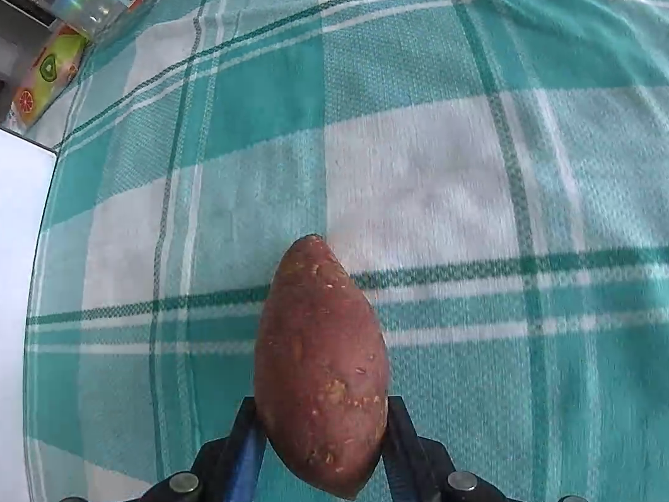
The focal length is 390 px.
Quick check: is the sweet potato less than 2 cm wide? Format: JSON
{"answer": false}
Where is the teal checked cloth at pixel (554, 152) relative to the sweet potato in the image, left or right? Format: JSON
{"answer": "right"}
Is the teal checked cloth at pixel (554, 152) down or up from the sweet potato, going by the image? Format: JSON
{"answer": "up"}
